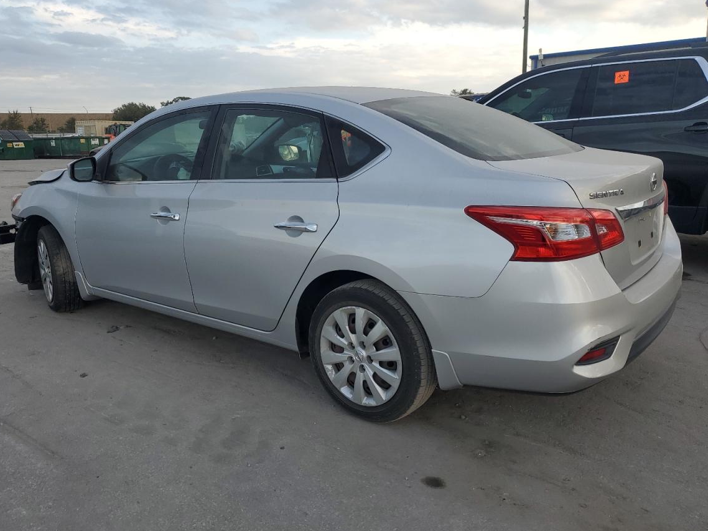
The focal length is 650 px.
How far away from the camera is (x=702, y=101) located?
18.1ft

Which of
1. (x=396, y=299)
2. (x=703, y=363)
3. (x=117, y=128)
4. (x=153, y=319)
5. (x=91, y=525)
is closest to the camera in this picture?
(x=91, y=525)

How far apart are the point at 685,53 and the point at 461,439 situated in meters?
4.38

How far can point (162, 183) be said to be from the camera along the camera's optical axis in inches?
159

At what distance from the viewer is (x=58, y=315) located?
16.7 feet

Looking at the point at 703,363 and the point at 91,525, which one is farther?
the point at 703,363

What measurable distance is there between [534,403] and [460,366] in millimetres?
842

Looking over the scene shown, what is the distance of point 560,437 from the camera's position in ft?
10.2

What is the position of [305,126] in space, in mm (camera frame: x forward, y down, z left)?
(3437, -733, 258)

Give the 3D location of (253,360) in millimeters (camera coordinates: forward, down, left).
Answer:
(4131, 605, 640)

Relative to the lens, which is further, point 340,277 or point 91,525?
point 340,277

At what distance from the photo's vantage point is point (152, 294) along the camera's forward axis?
418cm

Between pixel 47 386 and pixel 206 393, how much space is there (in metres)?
0.95

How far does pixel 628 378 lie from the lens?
3665mm

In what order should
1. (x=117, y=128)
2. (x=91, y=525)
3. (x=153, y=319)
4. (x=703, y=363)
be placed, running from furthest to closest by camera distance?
(x=117, y=128), (x=153, y=319), (x=703, y=363), (x=91, y=525)

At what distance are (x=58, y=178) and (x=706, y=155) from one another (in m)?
5.19

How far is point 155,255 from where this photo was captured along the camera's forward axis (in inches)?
159

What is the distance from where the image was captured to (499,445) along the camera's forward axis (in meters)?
3.05

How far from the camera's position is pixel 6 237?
18.0 ft

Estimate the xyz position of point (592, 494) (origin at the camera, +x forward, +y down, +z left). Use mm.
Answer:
(2641, 920, -958)

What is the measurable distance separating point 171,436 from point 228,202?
4.19 ft

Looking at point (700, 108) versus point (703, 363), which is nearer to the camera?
point (703, 363)

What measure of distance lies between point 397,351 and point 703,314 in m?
2.83
